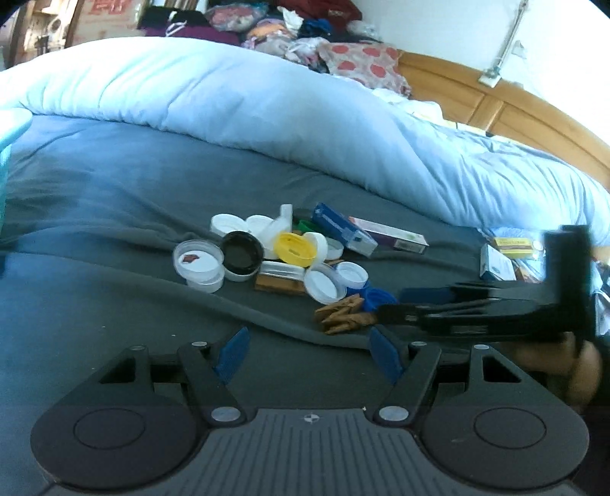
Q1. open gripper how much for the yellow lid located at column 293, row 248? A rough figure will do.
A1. Something like 4 centimetres.

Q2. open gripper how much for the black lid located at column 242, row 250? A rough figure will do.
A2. Something like 4 centimetres.

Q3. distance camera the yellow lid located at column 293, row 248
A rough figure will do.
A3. It's roughly 27 centimetres from the lens.

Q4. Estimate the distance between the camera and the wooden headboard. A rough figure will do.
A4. I'd say 85 centimetres.

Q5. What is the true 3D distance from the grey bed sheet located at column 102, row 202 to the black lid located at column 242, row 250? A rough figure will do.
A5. That's roughly 18 centimetres.

